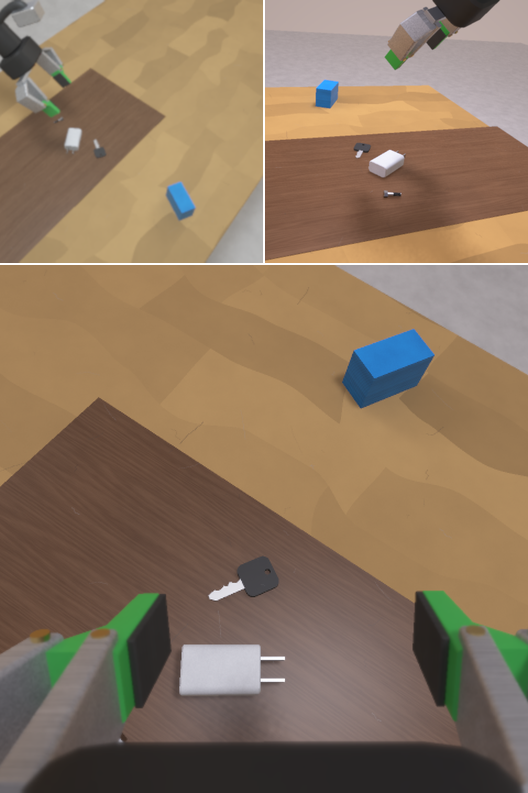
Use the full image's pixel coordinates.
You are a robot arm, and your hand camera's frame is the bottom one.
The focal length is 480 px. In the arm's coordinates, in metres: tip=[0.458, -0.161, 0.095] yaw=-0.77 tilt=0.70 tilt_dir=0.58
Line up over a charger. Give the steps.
Charger: pixel (223, 670)
Where the gripper would land if it went straight down: (253, 674)
Gap right in the picture: about -0.019 m
Gap up in the picture: about 0.002 m
Picture right, in the arm's axes = (cos(yaw), sin(yaw)) = (cos(-0.77), sin(-0.77)) = (0.718, -0.696)
Picture up, in the arm's axes = (-sin(yaw), cos(yaw)) = (0.696, 0.718)
Move = gap right * picture right + gap up * picture up = -0.019 * (0.718, -0.696) + 0.002 * (0.696, 0.718) = (-0.012, 0.015) m
New position = tip + move = (0.458, -0.161) + (-0.012, 0.015) = (0.446, -0.146) m
Length of the move = sqrt((-0.012)^2 + 0.015^2) = 0.019 m
Lined up before the move (within 0.02 m)? 0.019 < 0.02, so yes
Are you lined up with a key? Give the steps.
Key: pixel (251, 580)
Where the gripper would land if it went straight down: (253, 674)
Gap right in the picture: about -0.003 m
Gap up in the picture: about 0.063 m
Picture right, in the arm's axes = (cos(yaw), sin(yaw)) = (cos(-0.77), sin(-0.77)) = (0.718, -0.696)
Picture up, in the arm's axes = (-sin(yaw), cos(yaw)) = (0.696, 0.718)
Move = gap right * picture right + gap up * picture up = -0.003 * (0.718, -0.696) + 0.063 * (0.696, 0.718) = (0.042, 0.047) m
New position = tip + move = (0.458, -0.161) + (0.042, 0.047) = (0.500, -0.114) m
Length of the move = sqrt(0.042^2 + 0.047^2) = 0.063 m
Lined up (within 0.02 m)? 0.063 >= 0.02, so no
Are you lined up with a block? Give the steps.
Block: pixel (386, 368)
Where the gripper would land if it went straight down: (253, 674)
Gap right in the picture: about 0.093 m
Gap up in the picture: about 0.227 m
Picture right, in the arm's axes = (cos(yaw), sin(yaw)) = (cos(-0.77), sin(-0.77)) = (0.718, -0.696)
Picture up, in the arm's axes = (-sin(yaw), cos(yaw)) = (0.696, 0.718)
Move = gap right * picture right + gap up * picture up = 0.093 * (0.718, -0.696) + 0.227 * (0.696, 0.718) = (0.225, 0.098) m
New position = tip + move = (0.458, -0.161) + (0.225, 0.098) = (0.683, -0.063) m
Length of the move = sqrt(0.225^2 + 0.098^2) = 0.245 m
Lined up (within 0.02 m)? 0.245 >= 0.02, so no
